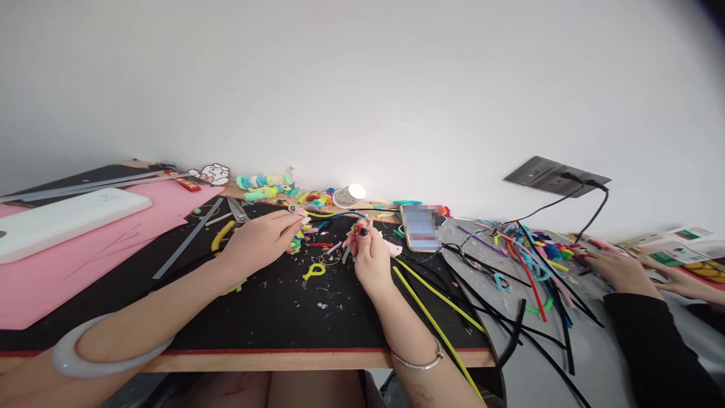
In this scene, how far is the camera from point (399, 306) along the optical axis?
235mm

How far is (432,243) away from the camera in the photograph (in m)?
0.396

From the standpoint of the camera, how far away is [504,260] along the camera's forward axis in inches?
17.38

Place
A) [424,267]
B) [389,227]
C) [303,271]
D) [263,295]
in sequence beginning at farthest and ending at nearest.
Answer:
[389,227]
[424,267]
[303,271]
[263,295]

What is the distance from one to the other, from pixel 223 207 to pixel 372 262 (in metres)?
0.316

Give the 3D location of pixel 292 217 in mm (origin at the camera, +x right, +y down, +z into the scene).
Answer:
(-100, 26, 256)

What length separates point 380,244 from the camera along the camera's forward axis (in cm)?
26.9

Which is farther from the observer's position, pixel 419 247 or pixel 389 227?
pixel 389 227

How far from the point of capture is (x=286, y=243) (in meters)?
0.243

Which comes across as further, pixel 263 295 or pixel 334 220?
pixel 334 220

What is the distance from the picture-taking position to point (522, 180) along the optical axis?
0.447 metres

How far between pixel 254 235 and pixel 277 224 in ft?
0.099

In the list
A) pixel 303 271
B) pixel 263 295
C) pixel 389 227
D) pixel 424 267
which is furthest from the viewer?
pixel 389 227

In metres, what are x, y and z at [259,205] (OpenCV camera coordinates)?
(-0.220, 0.004, 0.383)

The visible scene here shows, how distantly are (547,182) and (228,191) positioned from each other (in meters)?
0.775

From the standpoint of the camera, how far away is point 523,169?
0.425 meters

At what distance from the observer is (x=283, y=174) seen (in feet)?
1.350

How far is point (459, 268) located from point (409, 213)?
0.612 feet

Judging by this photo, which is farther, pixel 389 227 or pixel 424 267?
pixel 389 227

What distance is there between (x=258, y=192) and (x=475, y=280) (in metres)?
0.513

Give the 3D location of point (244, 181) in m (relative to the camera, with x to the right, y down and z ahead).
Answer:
(-0.261, -0.068, 0.396)

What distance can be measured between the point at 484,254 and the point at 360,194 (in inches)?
14.37

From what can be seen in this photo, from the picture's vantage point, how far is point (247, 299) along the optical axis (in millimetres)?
240
